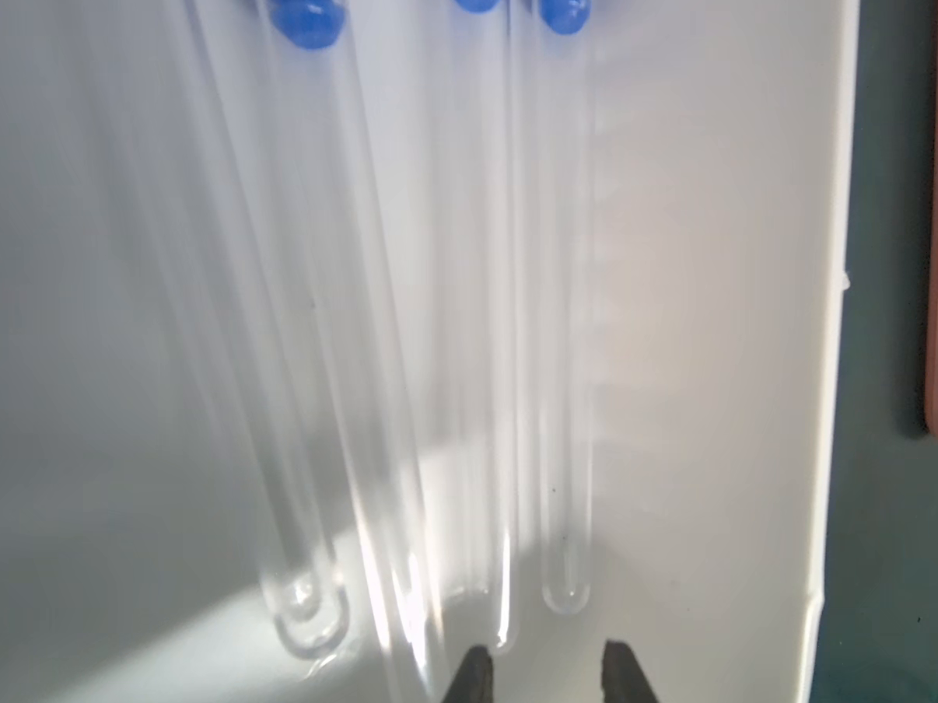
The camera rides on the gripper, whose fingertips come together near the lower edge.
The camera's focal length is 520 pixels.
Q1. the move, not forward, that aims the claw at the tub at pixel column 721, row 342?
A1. right by 3.8 centimeters, up by 4.4 centimeters

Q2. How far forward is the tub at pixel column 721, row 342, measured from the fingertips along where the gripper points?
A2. about 4.4 centimeters

